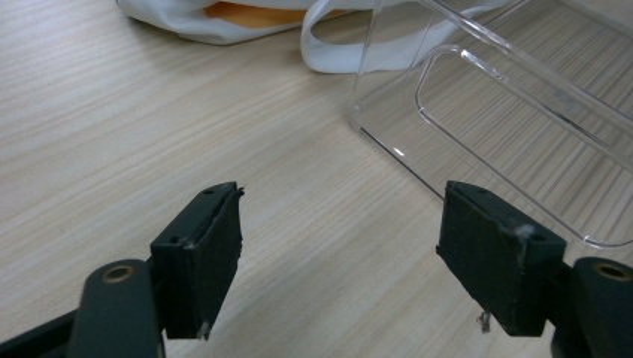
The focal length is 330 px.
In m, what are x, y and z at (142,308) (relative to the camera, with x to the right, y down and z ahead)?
(-0.029, 0.022, 0.054)

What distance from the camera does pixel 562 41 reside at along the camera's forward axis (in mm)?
251

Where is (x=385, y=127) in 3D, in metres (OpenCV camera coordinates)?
(0.038, -0.029, 0.180)

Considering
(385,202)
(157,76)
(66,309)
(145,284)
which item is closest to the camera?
(145,284)

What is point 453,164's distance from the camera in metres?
0.17

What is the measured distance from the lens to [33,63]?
0.18 meters

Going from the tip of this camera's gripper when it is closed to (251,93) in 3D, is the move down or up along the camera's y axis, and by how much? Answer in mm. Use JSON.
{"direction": "up", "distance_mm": 56}

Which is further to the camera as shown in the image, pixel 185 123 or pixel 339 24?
pixel 339 24

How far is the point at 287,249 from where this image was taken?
0.448 ft

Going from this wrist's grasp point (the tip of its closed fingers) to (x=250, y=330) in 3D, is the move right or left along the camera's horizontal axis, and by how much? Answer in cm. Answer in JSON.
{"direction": "left", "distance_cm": 3.4}

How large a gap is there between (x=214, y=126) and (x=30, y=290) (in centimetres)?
9.9

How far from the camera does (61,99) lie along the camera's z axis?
0.547ft

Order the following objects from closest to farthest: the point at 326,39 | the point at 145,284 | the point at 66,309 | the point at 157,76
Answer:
1. the point at 145,284
2. the point at 66,309
3. the point at 157,76
4. the point at 326,39

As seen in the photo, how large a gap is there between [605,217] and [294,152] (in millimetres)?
162

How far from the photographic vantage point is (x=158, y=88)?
0.584 feet

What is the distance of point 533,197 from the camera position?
16.6cm

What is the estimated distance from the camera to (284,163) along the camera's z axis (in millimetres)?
160

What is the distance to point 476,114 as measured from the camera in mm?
194

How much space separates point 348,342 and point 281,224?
54 mm

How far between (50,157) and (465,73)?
23.9cm

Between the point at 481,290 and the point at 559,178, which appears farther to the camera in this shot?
the point at 559,178

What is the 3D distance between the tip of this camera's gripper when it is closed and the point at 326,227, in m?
0.03

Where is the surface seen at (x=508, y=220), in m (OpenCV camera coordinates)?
(0.042, 0.009, 0.071)

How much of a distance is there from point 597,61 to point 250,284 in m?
0.29

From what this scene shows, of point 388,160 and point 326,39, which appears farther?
point 326,39

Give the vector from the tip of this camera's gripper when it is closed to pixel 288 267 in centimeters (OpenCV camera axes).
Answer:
(-2.1, 2.9, 1.9)

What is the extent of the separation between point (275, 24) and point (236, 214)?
15.1 cm
